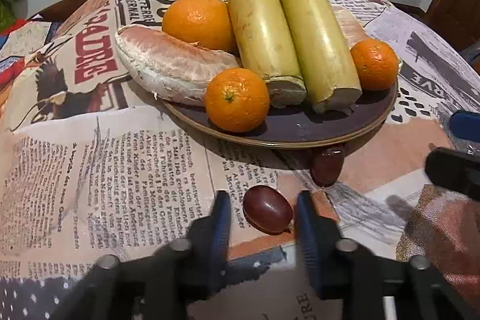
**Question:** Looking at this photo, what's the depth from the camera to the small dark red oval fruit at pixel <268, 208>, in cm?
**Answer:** 11.4

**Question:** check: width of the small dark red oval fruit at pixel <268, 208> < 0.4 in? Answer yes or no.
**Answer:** no

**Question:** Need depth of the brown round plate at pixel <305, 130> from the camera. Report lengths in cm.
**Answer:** 14.5

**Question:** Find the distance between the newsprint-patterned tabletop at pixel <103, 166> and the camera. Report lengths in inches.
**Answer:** 4.7

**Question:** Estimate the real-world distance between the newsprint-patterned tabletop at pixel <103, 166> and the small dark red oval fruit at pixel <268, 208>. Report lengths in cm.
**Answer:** 9.6

